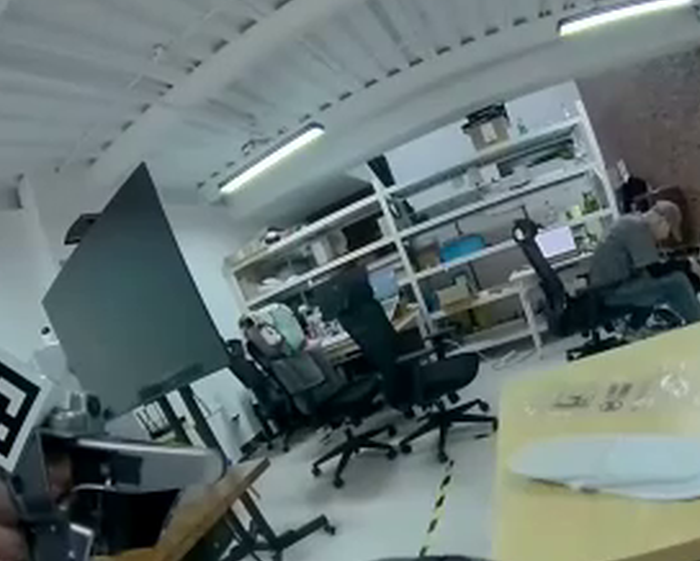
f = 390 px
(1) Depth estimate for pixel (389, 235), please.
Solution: about 372 cm
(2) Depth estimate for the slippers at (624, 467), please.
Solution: about 35 cm
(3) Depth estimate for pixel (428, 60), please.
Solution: about 362 cm
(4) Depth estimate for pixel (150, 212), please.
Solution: about 128 cm
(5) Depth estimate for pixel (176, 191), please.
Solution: about 434 cm
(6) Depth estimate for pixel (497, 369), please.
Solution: about 310 cm
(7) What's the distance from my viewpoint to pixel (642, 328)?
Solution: about 228 cm
